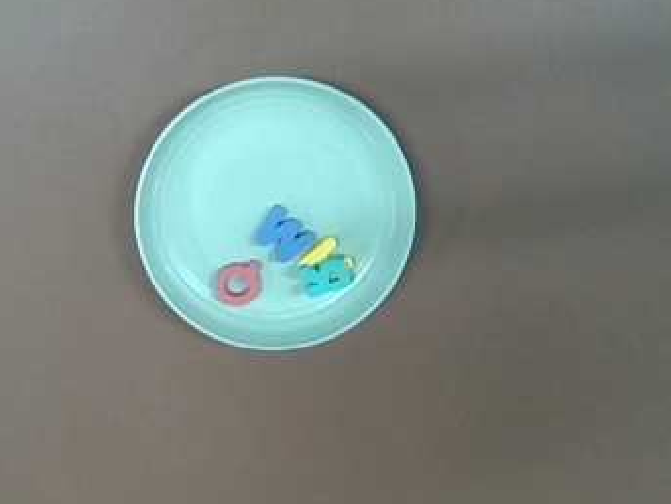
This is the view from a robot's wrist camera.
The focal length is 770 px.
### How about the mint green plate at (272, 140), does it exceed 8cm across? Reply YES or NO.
YES

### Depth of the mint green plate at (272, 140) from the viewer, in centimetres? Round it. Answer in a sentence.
The mint green plate at (272, 140) sits 55cm from the camera.

